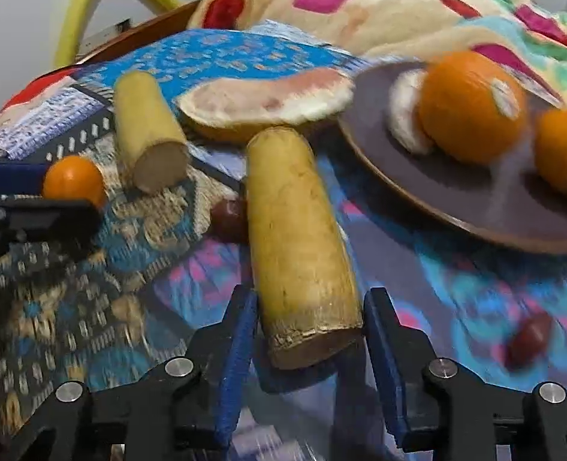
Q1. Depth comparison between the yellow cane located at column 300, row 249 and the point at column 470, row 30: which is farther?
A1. the point at column 470, row 30

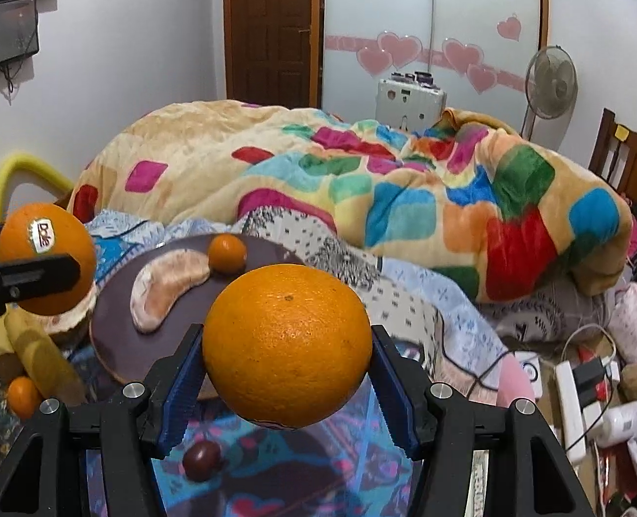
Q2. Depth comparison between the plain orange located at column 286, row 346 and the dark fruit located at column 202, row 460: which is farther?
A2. the dark fruit

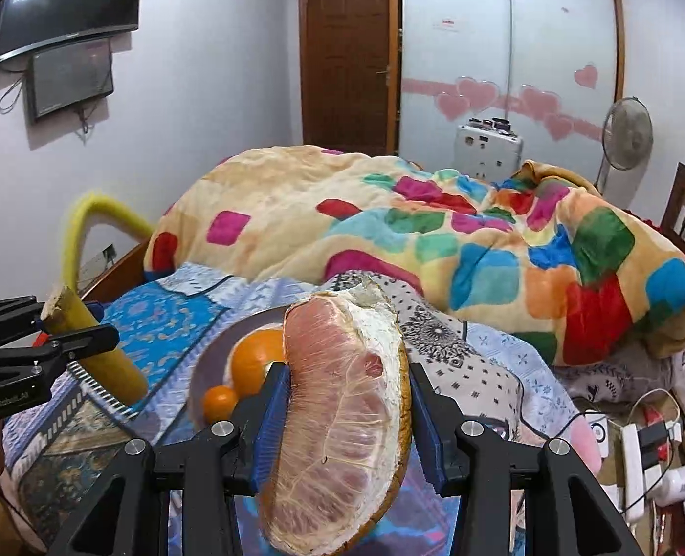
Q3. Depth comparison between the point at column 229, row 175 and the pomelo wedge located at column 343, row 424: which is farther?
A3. the point at column 229, row 175

